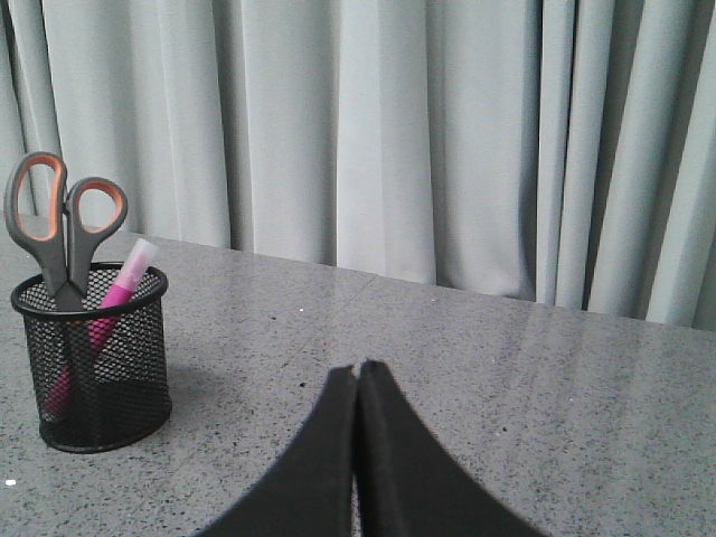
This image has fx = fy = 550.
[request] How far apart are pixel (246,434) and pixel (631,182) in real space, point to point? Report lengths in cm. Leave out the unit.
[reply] 45.0
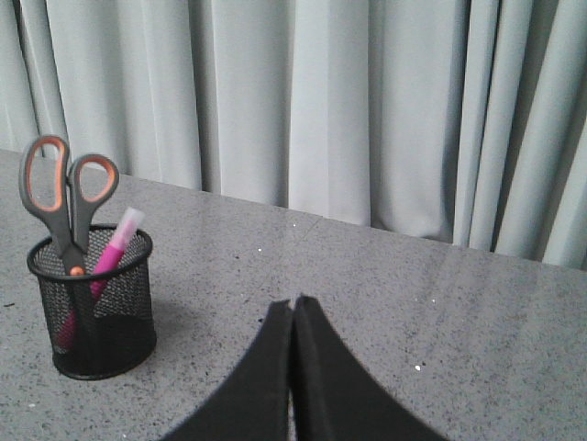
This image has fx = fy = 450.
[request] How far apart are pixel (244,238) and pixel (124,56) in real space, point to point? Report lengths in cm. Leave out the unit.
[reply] 38.8
